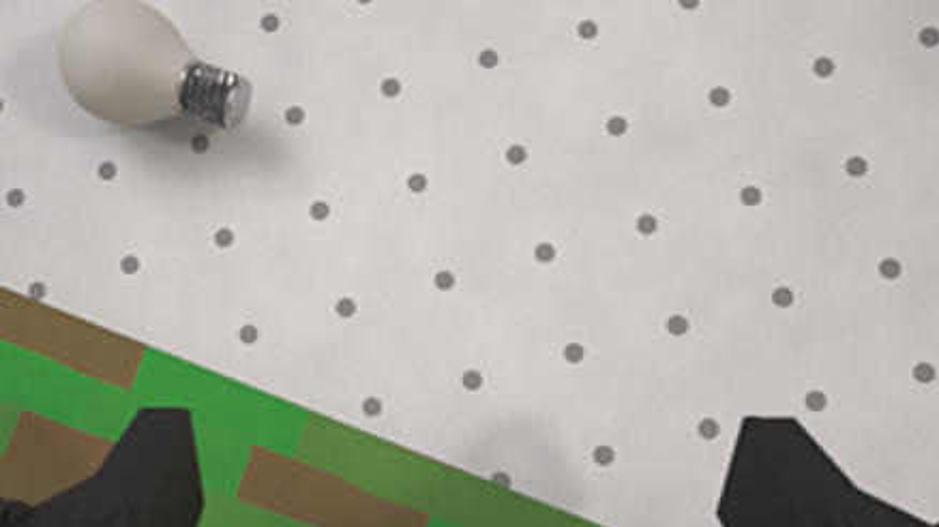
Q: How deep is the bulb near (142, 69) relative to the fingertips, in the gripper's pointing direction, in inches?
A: 2.2
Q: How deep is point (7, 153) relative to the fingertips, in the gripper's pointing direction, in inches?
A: 2.8
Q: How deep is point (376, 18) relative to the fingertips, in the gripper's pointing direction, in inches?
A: 3.3
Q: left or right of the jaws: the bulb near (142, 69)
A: left
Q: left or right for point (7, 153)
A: left
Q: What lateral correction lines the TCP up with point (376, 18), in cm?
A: left: 1.7
